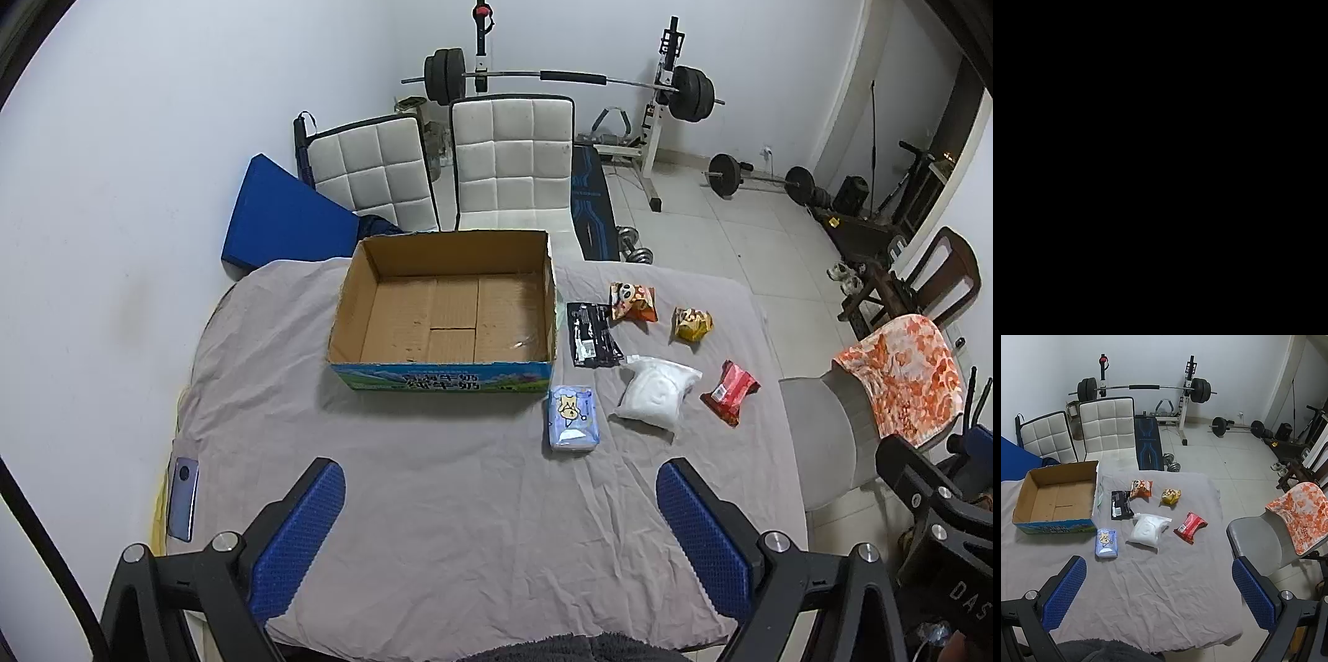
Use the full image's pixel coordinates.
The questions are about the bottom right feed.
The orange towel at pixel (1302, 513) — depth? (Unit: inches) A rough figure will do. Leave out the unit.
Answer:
32
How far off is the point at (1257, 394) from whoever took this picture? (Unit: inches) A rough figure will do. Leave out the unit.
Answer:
84
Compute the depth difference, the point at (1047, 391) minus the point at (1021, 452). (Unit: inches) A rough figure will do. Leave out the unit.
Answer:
14
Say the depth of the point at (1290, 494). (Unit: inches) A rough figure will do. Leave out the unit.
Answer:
35
